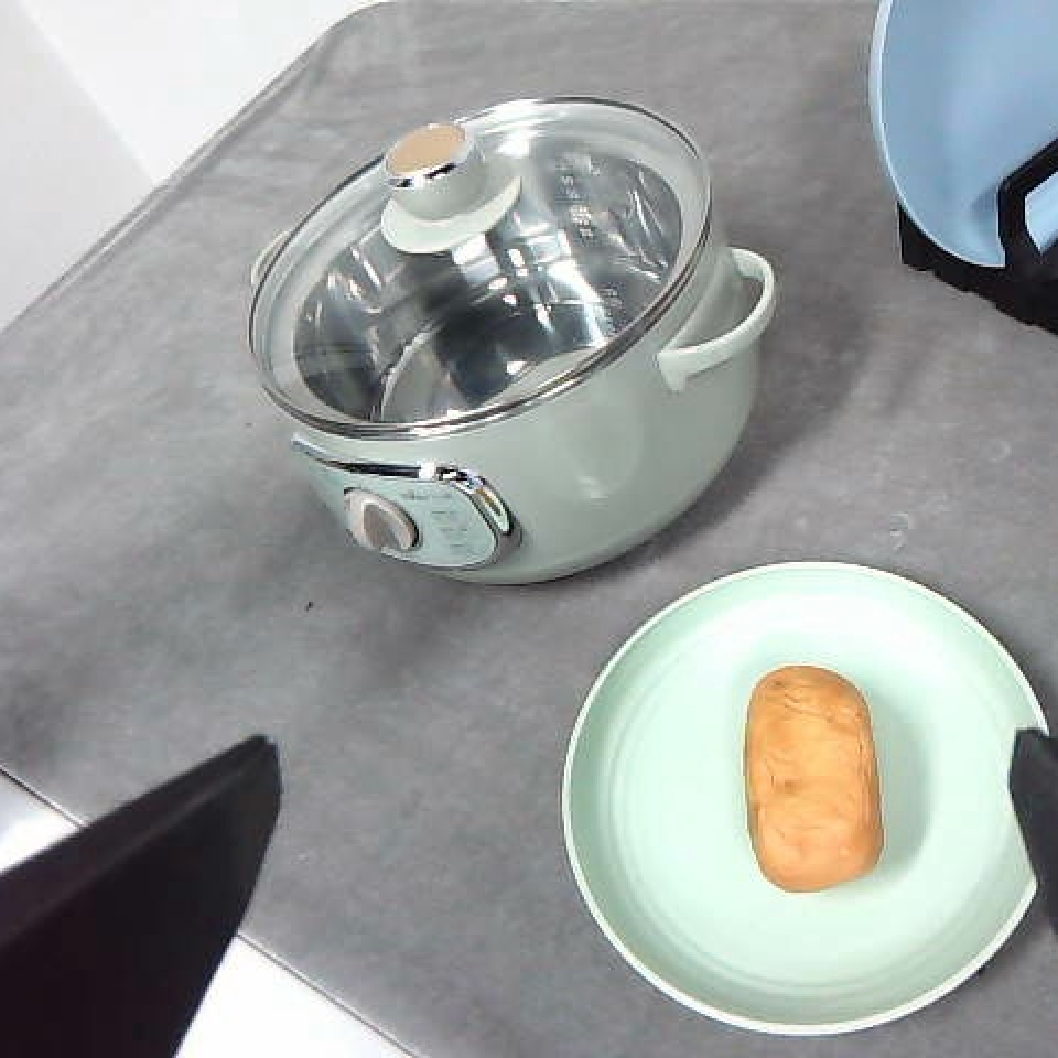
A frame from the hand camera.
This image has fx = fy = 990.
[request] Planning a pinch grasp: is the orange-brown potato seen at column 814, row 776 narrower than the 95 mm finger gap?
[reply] Yes.
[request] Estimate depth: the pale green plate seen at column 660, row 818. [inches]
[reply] ~17 in.
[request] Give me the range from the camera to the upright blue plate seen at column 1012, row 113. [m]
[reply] ~0.54 m.
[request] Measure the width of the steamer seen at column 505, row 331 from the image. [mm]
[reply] ~223 mm.
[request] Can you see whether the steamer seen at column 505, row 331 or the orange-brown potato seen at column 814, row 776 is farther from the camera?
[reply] The steamer.
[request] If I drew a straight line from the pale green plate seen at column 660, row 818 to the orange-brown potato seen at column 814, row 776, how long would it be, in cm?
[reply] ~8 cm.
